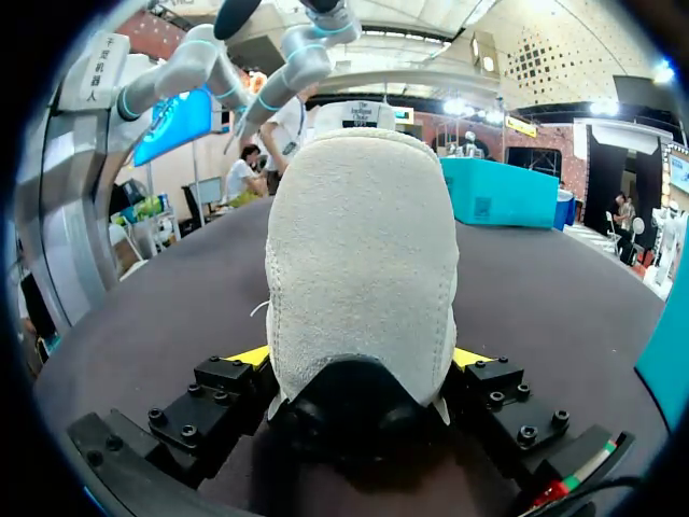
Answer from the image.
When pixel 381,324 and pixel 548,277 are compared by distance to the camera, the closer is pixel 381,324.
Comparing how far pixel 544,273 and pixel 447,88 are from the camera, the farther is pixel 447,88.
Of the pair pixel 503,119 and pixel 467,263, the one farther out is pixel 503,119.
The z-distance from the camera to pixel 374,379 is 6.2 centimetres.
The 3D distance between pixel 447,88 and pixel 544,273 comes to 715.6 centimetres.
